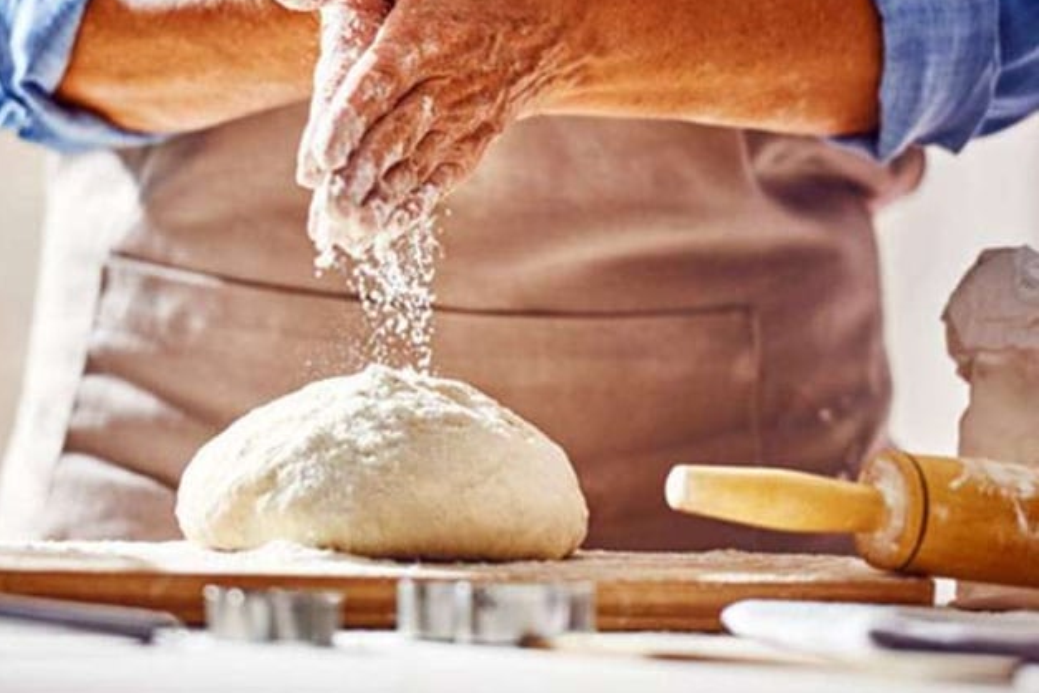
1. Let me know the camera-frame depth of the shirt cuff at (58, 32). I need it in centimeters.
204.0 cm
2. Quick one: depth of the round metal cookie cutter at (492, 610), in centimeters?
142.7 cm
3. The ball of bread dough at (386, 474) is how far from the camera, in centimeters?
170.2 cm
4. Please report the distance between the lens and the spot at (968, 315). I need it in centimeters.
173.6 cm
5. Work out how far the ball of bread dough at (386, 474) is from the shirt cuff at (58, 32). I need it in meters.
0.458 m
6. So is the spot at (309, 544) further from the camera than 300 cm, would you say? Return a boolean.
false
